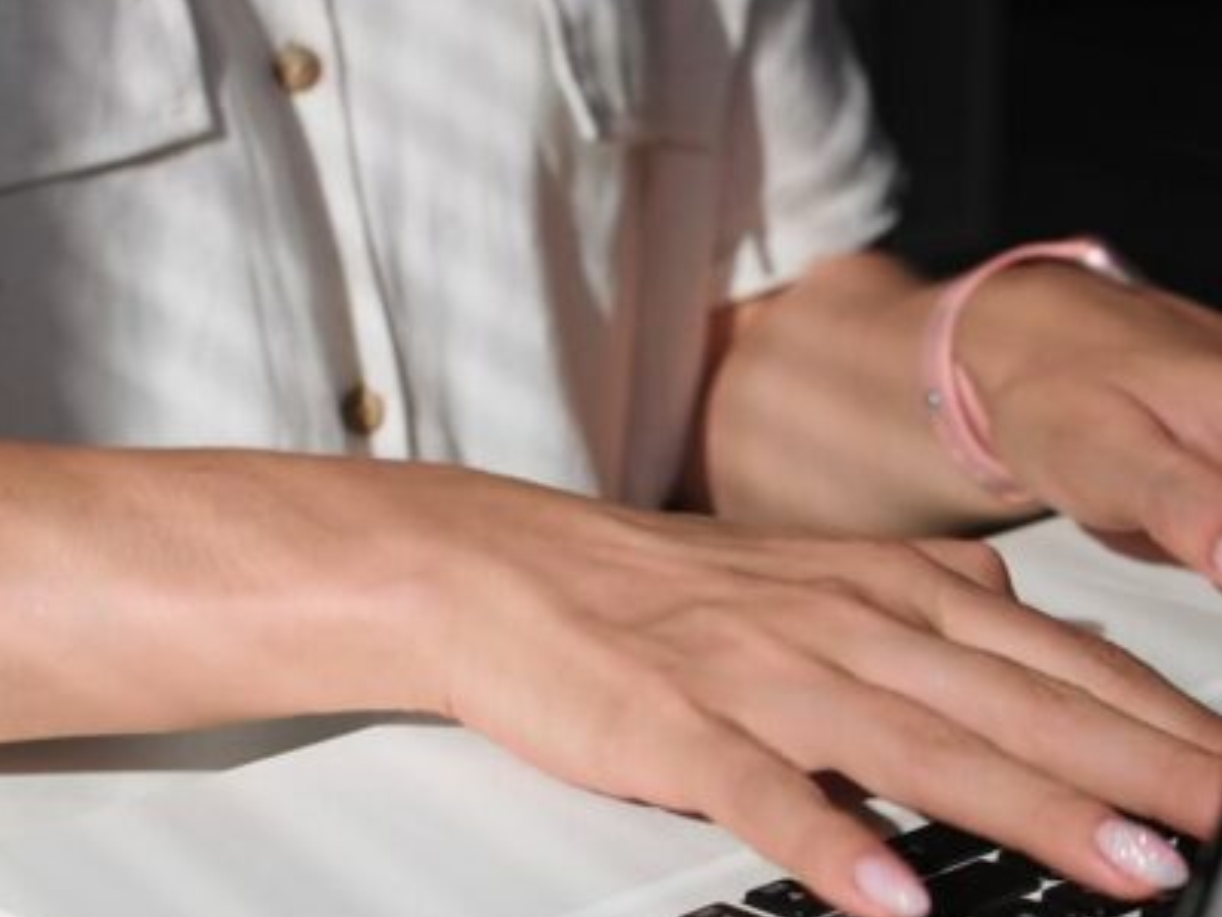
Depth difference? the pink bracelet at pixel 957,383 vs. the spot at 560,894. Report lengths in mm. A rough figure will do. 334 mm
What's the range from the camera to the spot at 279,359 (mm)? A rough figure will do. 1173 mm
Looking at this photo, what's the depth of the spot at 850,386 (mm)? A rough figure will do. 1208 mm
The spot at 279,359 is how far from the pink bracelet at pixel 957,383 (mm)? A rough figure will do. 177 mm
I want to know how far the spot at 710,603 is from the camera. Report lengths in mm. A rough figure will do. 881 mm
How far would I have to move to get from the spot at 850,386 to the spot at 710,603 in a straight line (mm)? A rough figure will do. 337 mm
